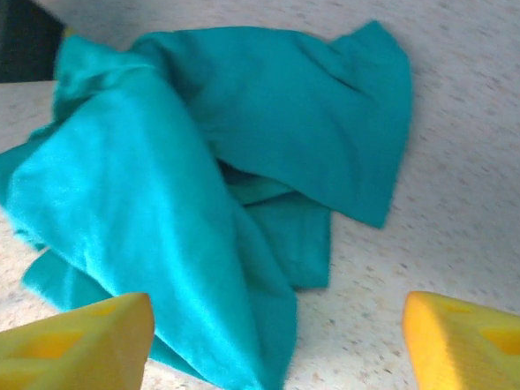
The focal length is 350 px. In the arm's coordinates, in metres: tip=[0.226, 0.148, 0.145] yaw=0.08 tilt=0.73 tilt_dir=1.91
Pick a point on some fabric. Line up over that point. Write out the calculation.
Fabric: at (195, 160)
Where the gripper would land: (324, 285)
Offset right in the image ≈ -0.062 m
Offset up in the image ≈ 0.069 m
Image right, in the arm's axes = (cos(yaw), sin(yaw)) = (cos(0.08), sin(0.08)) = (0.997, 0.080)
Image up, in the arm's axes = (-sin(yaw), cos(yaw)) = (-0.080, 0.997)
Move = offset right × image right + offset up × image up = -0.062 × (0.997, 0.080) + 0.069 × (-0.080, 0.997) = (-0.067, 0.064) m
New position = tip + move = (0.226, 0.148) + (-0.067, 0.064) = (0.159, 0.212) m
Length of the move = √((-0.067)² + 0.064²) = 0.093 m
Lined up to begin with (within 0.02 m)? 0.093 ≥ 0.02, so no
